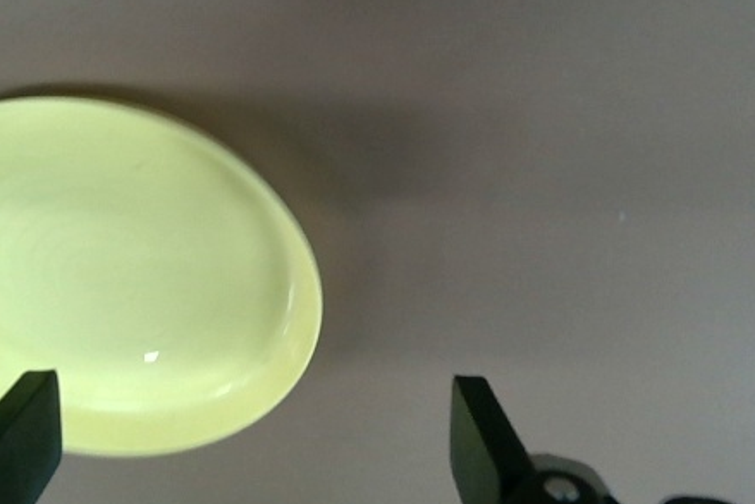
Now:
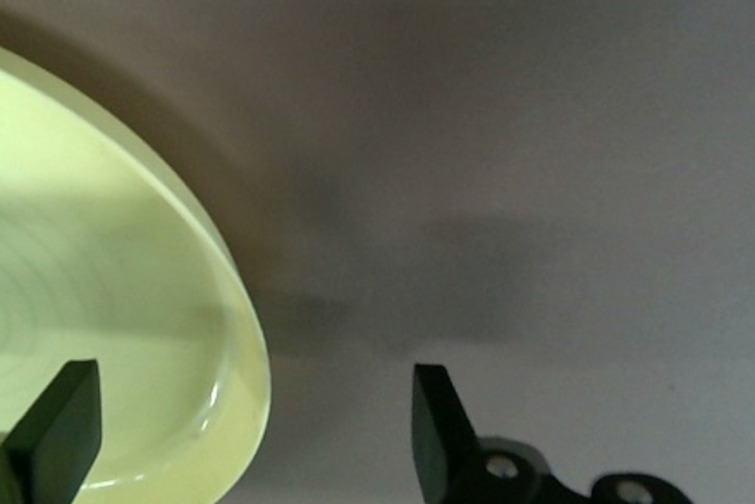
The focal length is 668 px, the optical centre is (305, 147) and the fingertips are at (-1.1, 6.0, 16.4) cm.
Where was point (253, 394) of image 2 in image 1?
[304, 339]
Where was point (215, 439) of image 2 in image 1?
[274, 368]
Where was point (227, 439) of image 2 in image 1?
[283, 368]
